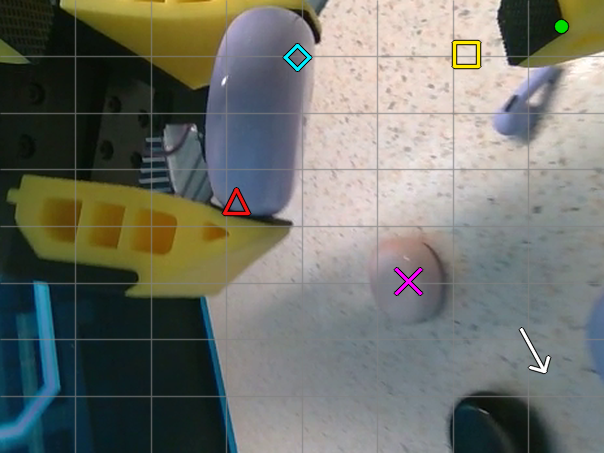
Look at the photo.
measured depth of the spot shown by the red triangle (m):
0.112
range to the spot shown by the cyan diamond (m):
0.104
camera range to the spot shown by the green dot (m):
0.077
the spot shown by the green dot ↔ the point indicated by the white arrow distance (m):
0.183
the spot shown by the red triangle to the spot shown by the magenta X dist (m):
0.174
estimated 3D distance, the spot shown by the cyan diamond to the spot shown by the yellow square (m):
0.163
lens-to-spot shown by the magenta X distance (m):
0.267
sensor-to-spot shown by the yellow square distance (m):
0.239
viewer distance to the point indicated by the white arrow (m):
0.221
